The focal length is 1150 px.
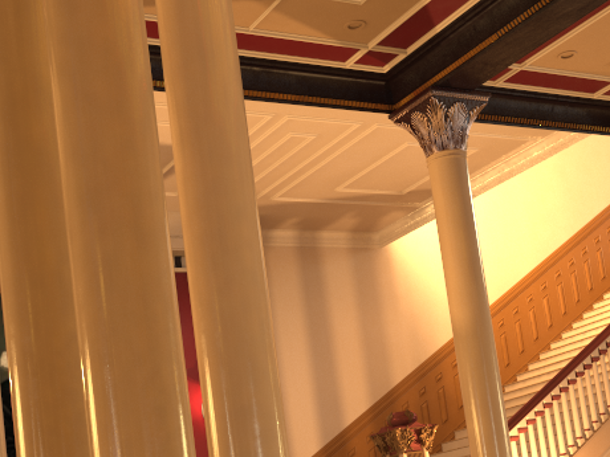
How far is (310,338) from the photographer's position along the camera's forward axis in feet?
49.3

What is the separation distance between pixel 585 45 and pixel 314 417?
6.29 meters

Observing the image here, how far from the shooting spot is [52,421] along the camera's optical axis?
4.49 m

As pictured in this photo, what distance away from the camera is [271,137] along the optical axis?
39.3ft

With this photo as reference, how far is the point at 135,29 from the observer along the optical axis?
424cm

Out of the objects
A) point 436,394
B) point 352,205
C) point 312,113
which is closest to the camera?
point 312,113

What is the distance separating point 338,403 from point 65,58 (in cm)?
1124

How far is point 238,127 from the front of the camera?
532 centimetres

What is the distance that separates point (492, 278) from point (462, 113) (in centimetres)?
695

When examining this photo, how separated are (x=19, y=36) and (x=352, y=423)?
1070cm

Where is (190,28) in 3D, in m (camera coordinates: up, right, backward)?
(0.88, -0.52, -5.38)

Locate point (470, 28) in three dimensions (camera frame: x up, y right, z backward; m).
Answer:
(1.61, 1.33, -9.64)

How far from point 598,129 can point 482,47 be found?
2850mm

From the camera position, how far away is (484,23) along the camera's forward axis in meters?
9.51

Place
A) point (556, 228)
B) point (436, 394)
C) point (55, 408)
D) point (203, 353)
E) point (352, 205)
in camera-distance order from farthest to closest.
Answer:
point (556, 228) > point (436, 394) > point (352, 205) > point (203, 353) > point (55, 408)

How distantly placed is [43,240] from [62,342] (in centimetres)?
42

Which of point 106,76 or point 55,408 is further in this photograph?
point 55,408

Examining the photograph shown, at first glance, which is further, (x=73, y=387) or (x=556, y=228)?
(x=556, y=228)

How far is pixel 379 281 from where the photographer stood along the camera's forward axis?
1586 cm

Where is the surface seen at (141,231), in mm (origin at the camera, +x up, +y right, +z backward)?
(-15, -548, -3974)

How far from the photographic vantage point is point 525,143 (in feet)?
43.3

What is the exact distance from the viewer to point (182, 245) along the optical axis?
13838mm

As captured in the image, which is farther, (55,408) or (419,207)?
(419,207)
